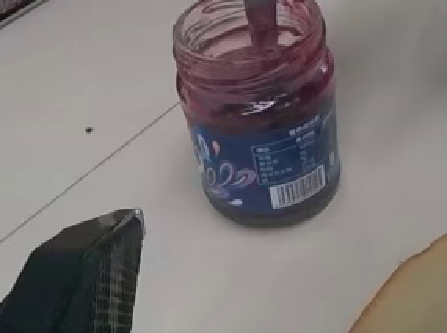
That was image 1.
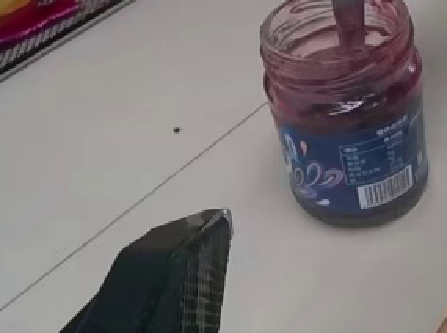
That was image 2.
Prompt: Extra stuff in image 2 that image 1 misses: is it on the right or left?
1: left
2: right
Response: 1: left

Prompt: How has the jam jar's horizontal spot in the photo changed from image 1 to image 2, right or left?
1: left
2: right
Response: 2: right

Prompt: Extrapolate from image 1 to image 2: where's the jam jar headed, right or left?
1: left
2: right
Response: 2: right

